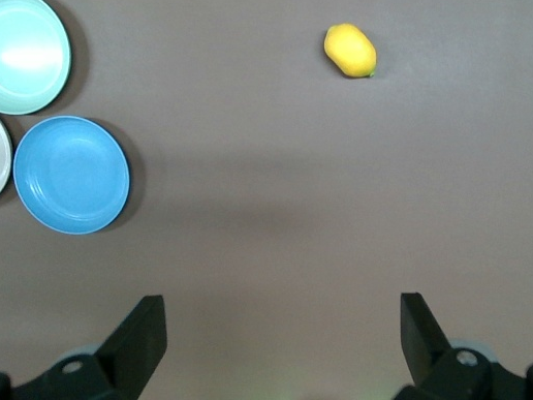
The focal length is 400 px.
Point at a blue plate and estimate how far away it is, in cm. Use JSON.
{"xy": [70, 164], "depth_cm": 66.9}
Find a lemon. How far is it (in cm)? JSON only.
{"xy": [347, 48], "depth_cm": 56.8}
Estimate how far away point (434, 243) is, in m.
0.64
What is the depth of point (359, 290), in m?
0.66
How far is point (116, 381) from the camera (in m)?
0.11
